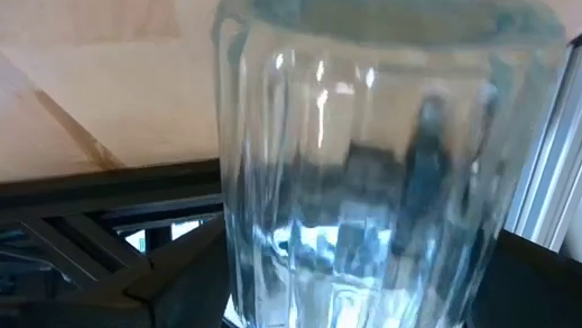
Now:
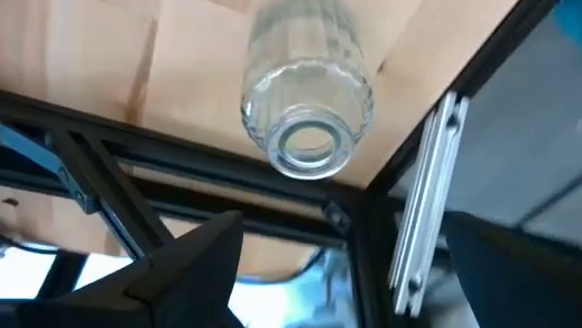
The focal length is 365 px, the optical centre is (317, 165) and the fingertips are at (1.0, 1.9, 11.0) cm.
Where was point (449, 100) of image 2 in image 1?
out of view
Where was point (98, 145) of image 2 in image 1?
[80, 220]
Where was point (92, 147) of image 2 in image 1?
[73, 226]
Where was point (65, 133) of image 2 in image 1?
[38, 221]
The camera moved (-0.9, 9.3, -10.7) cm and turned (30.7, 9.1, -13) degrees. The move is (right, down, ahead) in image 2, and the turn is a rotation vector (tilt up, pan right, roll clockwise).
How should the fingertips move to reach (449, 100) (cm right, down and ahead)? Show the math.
Match in image 1: out of view, so can't triangulate
Depth ~ 24.7 cm
Right of the camera = (x - centre x) * depth / focal length = (449 - 317) * 24.7 / 365 = 8.9 cm
Down from the camera = (y - centre y) * depth / focal length = (100 - 165) * 24.7 / 365 = -4.4 cm
Offset = (right, down, depth) - fingertips = (8.9, -4.4, 24.7) - (1.0, 1.9, 11.0) = (7.9, -6.3, 13.7) cm
Between the fingers? no
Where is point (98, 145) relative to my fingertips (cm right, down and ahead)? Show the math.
Match in image 1: (80, 220)
Lens distortion: small
With the camera's turn undone = (80, 220) rotated by (-30.7, -9.1, 13) degrees = (-124, 394)
Shift in y = 394 - 145 = 249 px
Pixels from centre = 394 - 165 = 229 px
Depth = (focal length * move down - pixels from centre * move ahead) / shift = (365 * 9.3 - 229 * (-10.7)) / 249 = (3394.5 - (-2450.3)) / 249 = 5844.8 / 249 = 23.5 cm
Right of the camera ~ -14.3 cm
Down from the camera ~ -1.3 cm
Offset = (right, down, depth) - fingertips = (-14.3, -1.3, 23.5) - (1.0, 1.9, 11.0) = (-15.3, -3.2, 12.5) cm
Between the fingers? no
